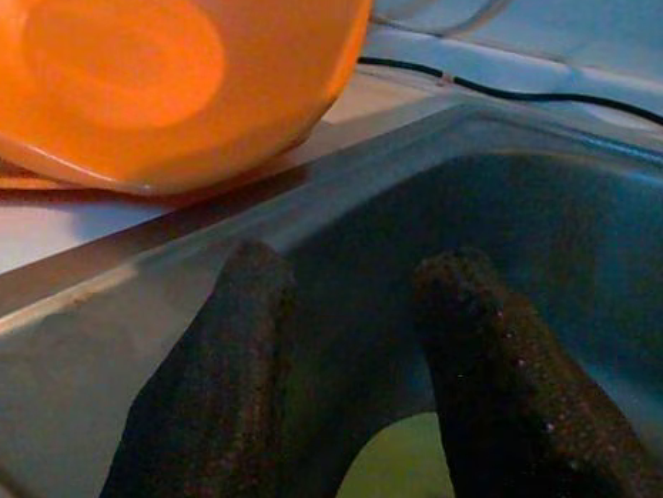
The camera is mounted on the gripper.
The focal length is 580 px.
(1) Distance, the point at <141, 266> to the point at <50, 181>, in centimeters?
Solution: About 4.5 cm, straight-line.
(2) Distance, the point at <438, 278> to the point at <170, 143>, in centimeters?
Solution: About 15.6 cm, straight-line.
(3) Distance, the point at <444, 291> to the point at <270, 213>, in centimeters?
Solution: About 13.5 cm, straight-line.
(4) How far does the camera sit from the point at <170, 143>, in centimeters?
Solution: It's 22.1 cm away.
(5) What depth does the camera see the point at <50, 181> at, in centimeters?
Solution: The depth is 18.2 cm.
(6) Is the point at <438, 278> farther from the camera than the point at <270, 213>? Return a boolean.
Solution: false
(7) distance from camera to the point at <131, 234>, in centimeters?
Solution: Around 18.4 cm.
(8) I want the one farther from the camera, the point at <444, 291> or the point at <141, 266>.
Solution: The point at <141, 266> lies farther out.
